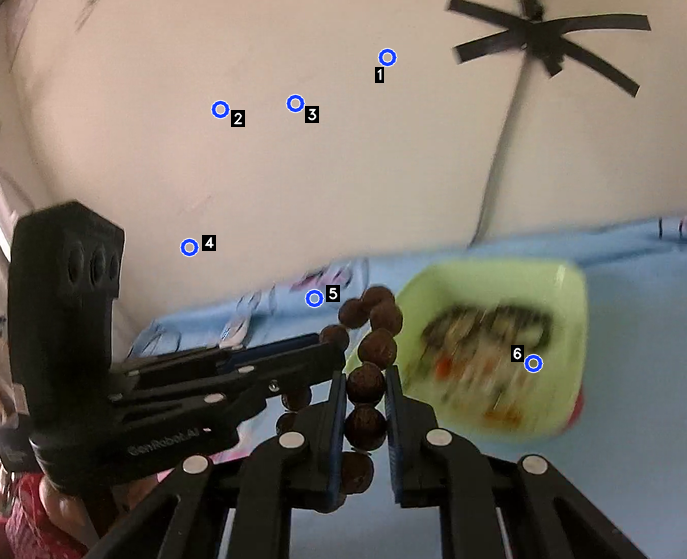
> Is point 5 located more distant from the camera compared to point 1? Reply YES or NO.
YES.
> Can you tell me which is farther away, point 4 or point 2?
Point 4.
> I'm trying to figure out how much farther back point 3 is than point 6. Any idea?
About 10.3 centimeters.
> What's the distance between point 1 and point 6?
About 31.4 centimeters.
